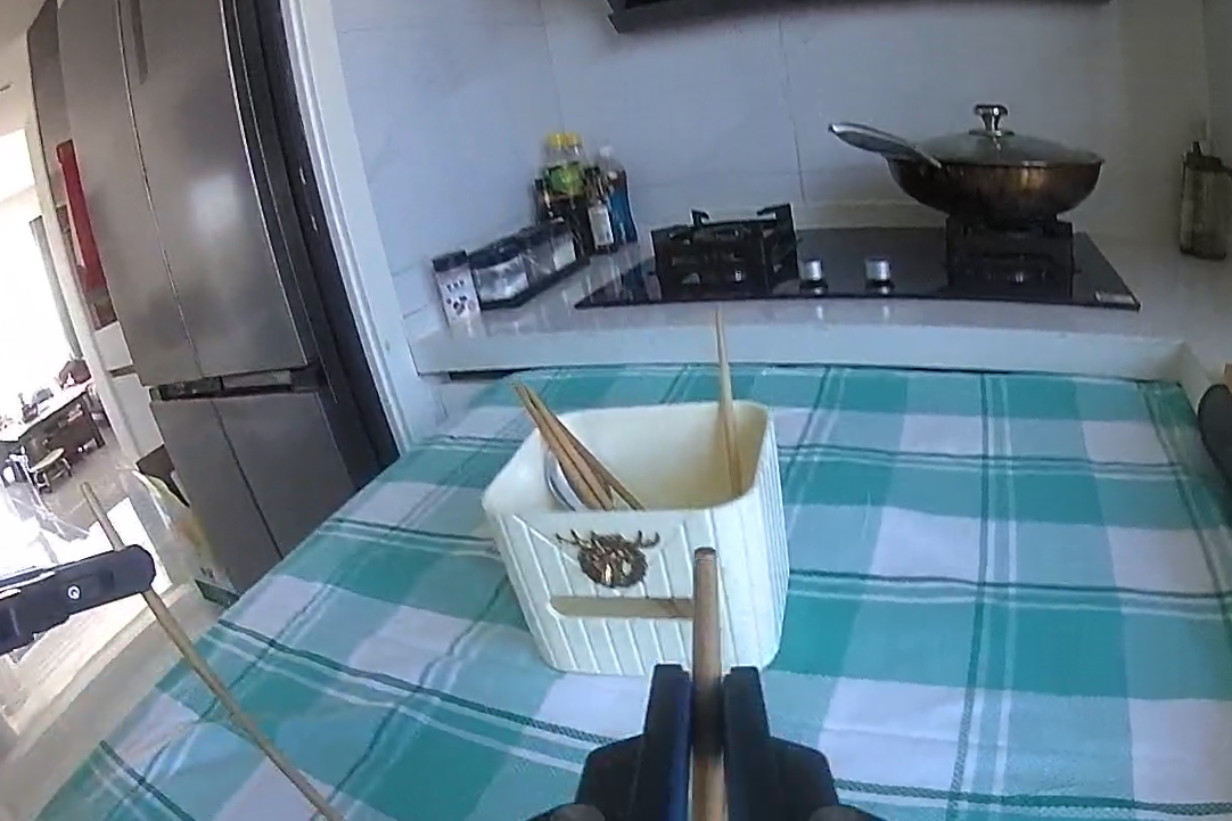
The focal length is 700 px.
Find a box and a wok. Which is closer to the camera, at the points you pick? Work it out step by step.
Box: at (601, 586), depth ≈ 39.4 cm
Wok: at (987, 175), depth ≈ 75.2 cm
Compare the depths: 39.4 < 75.2
Closer: box
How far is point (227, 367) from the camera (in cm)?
111.6
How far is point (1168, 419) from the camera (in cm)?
57.9
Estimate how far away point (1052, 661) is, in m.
0.379
